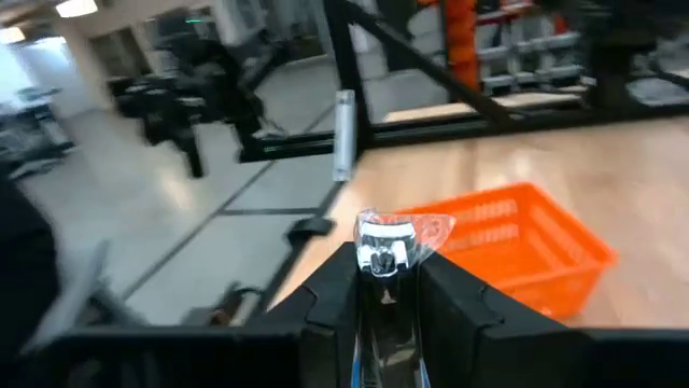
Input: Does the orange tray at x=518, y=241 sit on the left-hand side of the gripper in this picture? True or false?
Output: False
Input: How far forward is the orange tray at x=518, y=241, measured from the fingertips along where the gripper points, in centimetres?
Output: 18.8
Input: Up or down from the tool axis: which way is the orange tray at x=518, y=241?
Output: down
